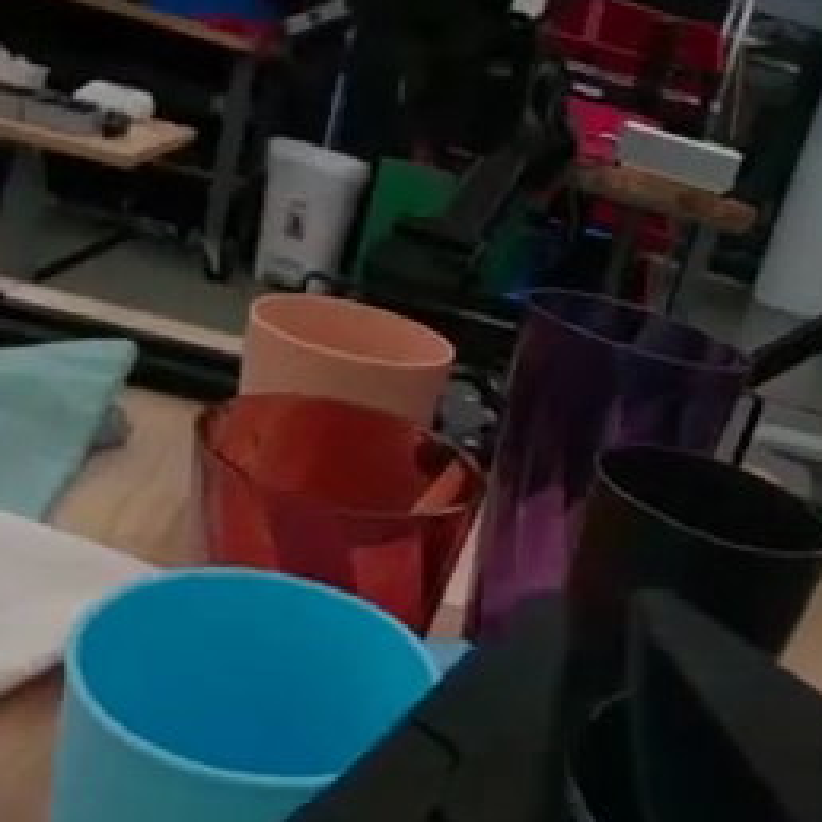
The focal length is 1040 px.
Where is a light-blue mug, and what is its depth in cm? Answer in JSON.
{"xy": [243, 677], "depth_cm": 28.1}
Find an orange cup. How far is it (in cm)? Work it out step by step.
Pixel: (364, 374)
Edge pixels: (248, 338), (452, 374)
Size in the image = √((452 − 248)² + (374 − 338)²) = 207 px
True size ≈ 7.4 cm
Distance from the camera = focal length × true size ÷ size in the image = 1040 × 7.4 ÷ 207 = 37.2 cm
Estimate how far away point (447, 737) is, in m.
0.072
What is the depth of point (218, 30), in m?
4.212
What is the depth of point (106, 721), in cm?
20.9
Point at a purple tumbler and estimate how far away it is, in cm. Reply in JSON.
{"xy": [626, 377], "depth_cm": 36.7}
